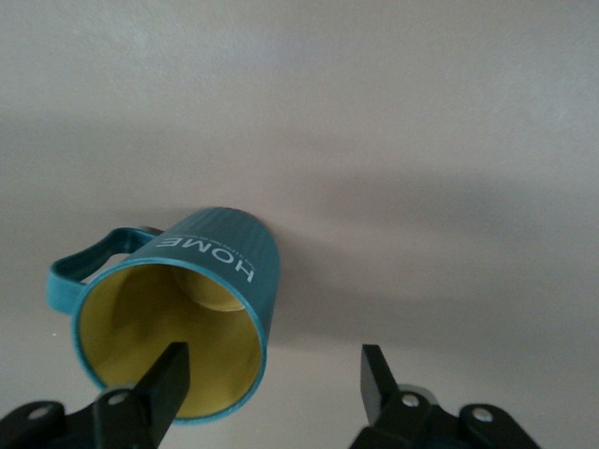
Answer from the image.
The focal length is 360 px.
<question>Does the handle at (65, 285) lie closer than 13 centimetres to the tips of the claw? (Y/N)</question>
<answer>Y.</answer>
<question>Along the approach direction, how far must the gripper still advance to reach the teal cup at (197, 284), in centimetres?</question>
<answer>Approximately 8.3 centimetres.</answer>
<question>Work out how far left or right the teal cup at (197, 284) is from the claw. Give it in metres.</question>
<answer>Left by 0.059 metres.</answer>
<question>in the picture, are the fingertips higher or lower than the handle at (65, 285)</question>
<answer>Lower.</answer>
